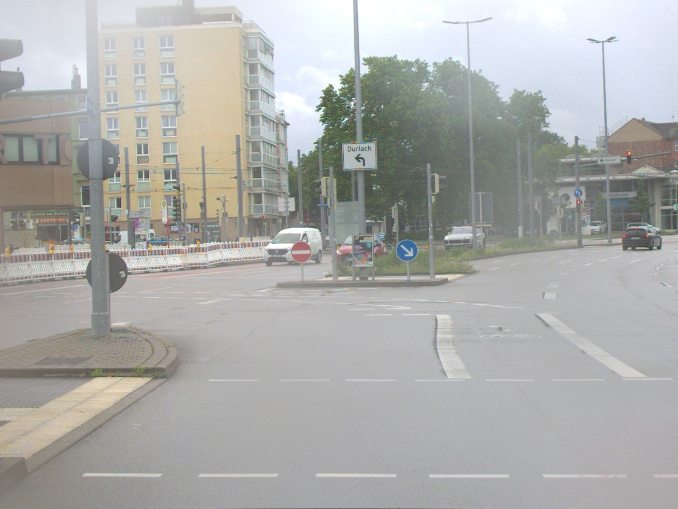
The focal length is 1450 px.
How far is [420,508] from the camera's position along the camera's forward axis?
26.6ft

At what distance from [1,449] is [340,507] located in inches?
125

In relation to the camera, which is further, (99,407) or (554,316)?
(554,316)

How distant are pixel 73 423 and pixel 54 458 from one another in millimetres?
1761

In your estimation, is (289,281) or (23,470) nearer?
(23,470)

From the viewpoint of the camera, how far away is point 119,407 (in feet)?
41.8

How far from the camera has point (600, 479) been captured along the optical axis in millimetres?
9039

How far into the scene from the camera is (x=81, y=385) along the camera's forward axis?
47.7ft

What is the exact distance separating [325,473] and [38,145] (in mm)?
56606

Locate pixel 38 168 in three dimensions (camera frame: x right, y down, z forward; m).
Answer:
(-13.17, -3.74, 63.62)

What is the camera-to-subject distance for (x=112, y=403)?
12913 millimetres

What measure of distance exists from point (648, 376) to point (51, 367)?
630 centimetres

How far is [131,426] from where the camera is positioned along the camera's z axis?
1160 centimetres

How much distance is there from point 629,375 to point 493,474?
6332mm

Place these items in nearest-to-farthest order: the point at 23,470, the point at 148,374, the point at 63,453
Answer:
the point at 23,470 → the point at 63,453 → the point at 148,374

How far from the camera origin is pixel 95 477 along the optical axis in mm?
9110

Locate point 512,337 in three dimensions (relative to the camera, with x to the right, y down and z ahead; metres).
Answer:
(2.50, 1.19, 20.88)

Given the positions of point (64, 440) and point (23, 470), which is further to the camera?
point (64, 440)

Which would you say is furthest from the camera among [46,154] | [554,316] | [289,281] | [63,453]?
[46,154]

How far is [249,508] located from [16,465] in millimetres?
1670

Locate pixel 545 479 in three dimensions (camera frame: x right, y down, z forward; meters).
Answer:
(1.30, 1.40, 9.14)

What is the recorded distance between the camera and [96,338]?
1964cm

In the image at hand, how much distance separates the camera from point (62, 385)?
14.5 metres
